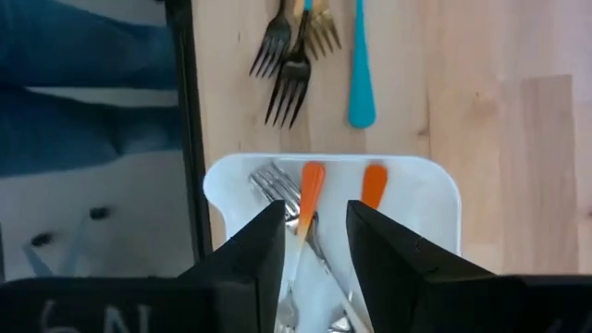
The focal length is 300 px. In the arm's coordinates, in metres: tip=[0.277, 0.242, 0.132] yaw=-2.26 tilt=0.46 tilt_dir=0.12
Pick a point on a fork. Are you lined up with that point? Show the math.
Fork: at (274, 46)
Where the gripper would land: (364, 182)
Gap right in the picture ≈ -0.072 m
Gap up in the picture ≈ 0.106 m
Picture right, in the arm's axes = (cos(yaw), sin(yaw)) = (cos(-2.26), sin(-2.26)) = (-0.636, -0.772)
Picture up, in the arm's axes = (-sin(yaw), cos(yaw)) = (0.772, -0.636)
Move = gap right × picture right + gap up × picture up = -0.072 × (-0.636, -0.772) + 0.106 × (0.772, -0.636) = (0.128, -0.012) m
Target = tip + move = (0.277, 0.242) + (0.128, -0.012) = (0.405, 0.230) m
Distance to move = √(0.128² + (-0.012)²) = 0.129 m
Lined up (within 0.02 m)? 0.129 ≥ 0.02, so no
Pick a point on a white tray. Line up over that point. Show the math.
White tray: at (420, 203)
Where the gripper would land: (364, 182)
Gap right in the picture ≈ 0.040 m
Gap up in the picture ≈ -0.015 m
Picture right, in the arm's axes = (cos(yaw), sin(yaw)) = (cos(-2.26), sin(-2.26)) = (-0.636, -0.772)
Picture up, in the arm's axes = (-sin(yaw), cos(yaw)) = (0.772, -0.636)
Move = gap right × picture right + gap up × picture up = 0.040 × (-0.636, -0.772) + (-0.015) × (0.772, -0.636) = (-0.037, -0.021) m
Target = tip + move = (0.277, 0.242) + (-0.037, -0.021) = (0.240, 0.221) m
Distance to move = √((-0.037)² + (-0.021)²) = 0.043 m
Already lined up (within 0.02 m)? 0.043 ≥ 0.02, so no
